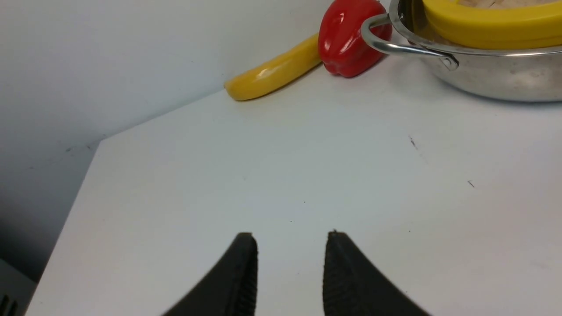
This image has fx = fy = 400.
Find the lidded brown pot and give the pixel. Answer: not in view
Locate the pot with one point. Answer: (483, 74)
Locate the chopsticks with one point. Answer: not in this picture
